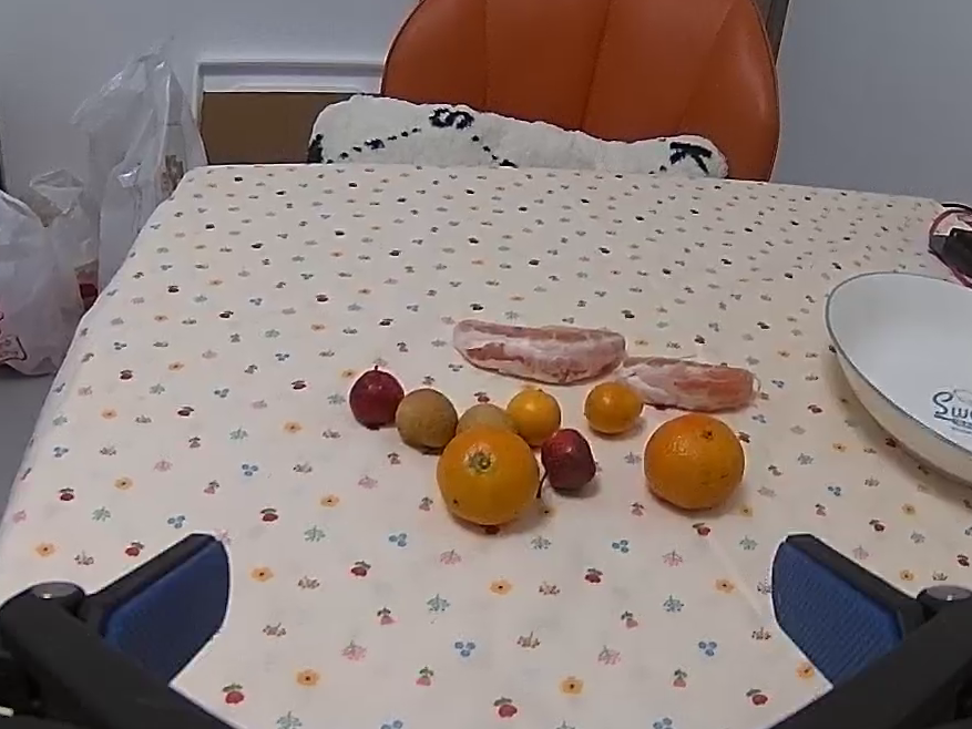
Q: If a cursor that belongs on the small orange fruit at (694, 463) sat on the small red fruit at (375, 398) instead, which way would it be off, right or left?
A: left
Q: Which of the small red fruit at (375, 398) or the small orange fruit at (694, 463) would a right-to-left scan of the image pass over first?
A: the small orange fruit
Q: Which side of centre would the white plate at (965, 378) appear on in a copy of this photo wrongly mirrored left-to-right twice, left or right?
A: right
